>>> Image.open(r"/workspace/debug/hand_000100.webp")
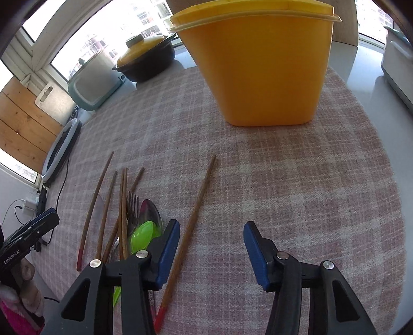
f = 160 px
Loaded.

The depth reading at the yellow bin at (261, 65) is 4 in.
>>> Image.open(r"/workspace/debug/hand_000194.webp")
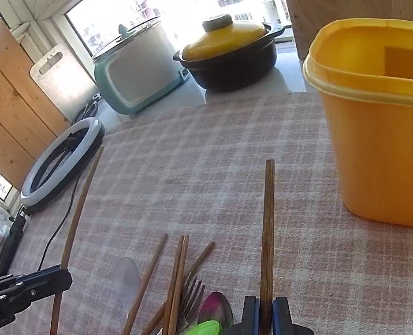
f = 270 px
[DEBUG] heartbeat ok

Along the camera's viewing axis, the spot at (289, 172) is 11 in out.
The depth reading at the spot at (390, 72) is 7 in.
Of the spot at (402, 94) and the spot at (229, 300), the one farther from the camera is the spot at (229, 300).
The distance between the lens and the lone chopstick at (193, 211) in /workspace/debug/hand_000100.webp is 6 in.
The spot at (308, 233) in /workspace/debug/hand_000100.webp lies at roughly 5 in from the camera.
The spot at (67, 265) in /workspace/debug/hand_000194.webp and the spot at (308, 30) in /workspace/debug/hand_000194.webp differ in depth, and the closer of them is the spot at (67, 265) in /workspace/debug/hand_000194.webp.
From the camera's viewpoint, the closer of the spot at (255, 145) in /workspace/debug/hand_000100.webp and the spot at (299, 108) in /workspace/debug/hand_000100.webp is the spot at (299, 108) in /workspace/debug/hand_000100.webp.
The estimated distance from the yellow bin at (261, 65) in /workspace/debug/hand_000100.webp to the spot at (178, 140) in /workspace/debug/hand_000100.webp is 6 in.
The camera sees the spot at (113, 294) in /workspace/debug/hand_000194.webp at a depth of 10 in.
